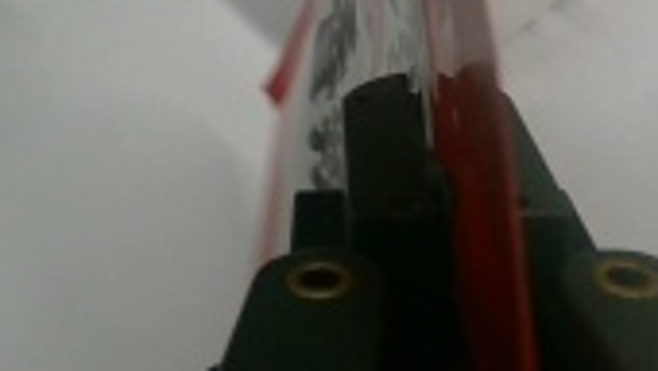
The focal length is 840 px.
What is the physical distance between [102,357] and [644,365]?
24.4 cm

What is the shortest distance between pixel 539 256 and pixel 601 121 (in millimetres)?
252

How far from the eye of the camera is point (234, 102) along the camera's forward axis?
0.329 meters

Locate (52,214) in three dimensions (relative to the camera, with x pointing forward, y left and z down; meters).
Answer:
(0.309, 0.100, 0.010)

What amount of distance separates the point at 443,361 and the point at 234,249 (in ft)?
0.709

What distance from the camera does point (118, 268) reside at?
29.7 cm

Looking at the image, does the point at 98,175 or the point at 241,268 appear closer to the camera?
the point at 241,268

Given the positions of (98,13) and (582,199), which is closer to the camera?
(582,199)

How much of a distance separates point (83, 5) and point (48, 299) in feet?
0.440

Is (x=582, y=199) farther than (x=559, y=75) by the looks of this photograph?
No

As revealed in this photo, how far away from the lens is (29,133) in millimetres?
328

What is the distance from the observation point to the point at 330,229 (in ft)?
0.300

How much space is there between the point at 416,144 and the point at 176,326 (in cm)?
20.8

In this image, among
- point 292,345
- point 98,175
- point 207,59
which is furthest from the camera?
point 207,59

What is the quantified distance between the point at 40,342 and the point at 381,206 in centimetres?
23.1

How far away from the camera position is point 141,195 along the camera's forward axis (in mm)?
311

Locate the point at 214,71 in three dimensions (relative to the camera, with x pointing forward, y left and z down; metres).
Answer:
(0.338, 0.046, -0.046)

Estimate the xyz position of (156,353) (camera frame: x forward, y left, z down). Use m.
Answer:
(0.282, 0.056, 0.054)

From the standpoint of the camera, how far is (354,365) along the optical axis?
0.212 feet

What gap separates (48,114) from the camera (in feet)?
1.087

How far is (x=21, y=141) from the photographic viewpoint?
1.069 ft

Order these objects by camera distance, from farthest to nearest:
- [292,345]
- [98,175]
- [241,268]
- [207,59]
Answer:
[207,59], [98,175], [241,268], [292,345]

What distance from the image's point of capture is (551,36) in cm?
33.6
